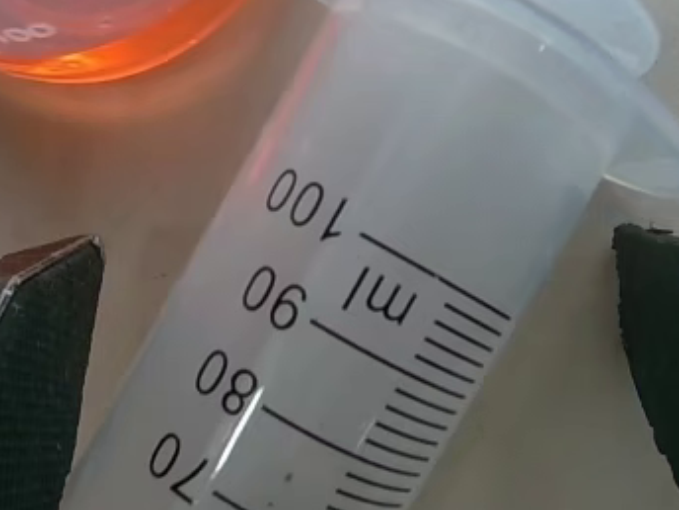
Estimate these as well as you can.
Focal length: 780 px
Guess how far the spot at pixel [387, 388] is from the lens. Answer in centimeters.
8.2 centimeters
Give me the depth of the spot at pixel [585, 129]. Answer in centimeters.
8.9 centimeters
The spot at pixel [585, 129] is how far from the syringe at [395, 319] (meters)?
0.030 meters
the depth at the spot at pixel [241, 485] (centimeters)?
8.3 centimeters
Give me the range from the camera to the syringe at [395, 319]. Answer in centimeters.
8.7 centimeters
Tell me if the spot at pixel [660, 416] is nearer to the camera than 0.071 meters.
no
